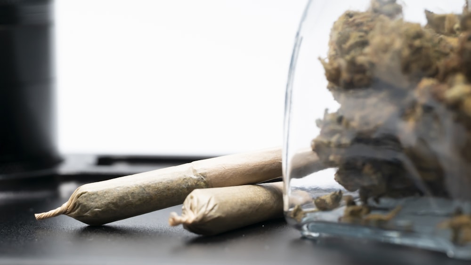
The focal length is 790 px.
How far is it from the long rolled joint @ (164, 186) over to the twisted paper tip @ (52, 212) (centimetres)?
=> roughly 3.3cm
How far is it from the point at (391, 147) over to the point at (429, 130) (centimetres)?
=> roughly 1.1cm
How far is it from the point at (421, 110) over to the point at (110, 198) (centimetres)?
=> roughly 9.1cm
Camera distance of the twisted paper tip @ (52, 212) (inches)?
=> roughly 8.9in
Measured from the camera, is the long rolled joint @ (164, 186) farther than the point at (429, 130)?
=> yes
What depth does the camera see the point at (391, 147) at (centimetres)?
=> roughly 19.3cm
